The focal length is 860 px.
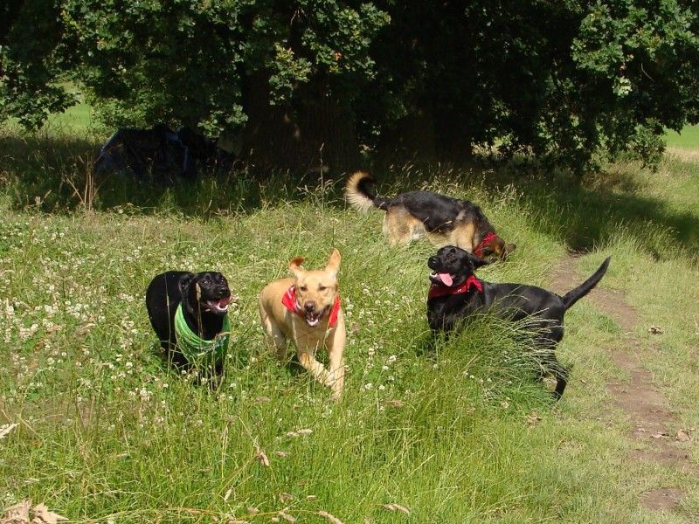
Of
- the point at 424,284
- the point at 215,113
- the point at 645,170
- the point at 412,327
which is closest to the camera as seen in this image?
the point at 412,327

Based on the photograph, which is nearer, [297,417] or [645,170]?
[297,417]

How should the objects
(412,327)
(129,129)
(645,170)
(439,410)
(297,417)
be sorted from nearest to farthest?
(297,417) < (439,410) < (412,327) < (129,129) < (645,170)

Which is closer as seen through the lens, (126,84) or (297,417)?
(297,417)

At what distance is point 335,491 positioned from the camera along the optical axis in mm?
4434

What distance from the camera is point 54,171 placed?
1214 centimetres

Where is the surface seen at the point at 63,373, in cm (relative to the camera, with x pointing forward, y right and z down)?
(473, -158, 62)

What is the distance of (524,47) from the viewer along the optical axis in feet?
48.1

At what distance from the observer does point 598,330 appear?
9406mm

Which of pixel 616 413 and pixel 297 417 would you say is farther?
pixel 616 413

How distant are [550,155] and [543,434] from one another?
35.4 feet

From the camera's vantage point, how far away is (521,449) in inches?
229

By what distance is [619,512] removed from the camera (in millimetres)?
5316

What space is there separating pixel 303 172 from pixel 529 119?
506 centimetres

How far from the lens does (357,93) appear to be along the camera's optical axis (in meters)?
11.8

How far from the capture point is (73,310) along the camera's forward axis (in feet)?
20.2

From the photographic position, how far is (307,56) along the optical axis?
11625 mm

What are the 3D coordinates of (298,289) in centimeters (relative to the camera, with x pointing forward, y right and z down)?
(582, -35, 19)

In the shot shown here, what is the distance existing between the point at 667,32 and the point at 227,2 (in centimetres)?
577

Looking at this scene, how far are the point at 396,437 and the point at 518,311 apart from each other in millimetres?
2247

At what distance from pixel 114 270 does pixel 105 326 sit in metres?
1.67

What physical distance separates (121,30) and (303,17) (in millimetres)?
2288

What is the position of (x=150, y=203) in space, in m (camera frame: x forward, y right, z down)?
(11.01, -2.56, -0.75)
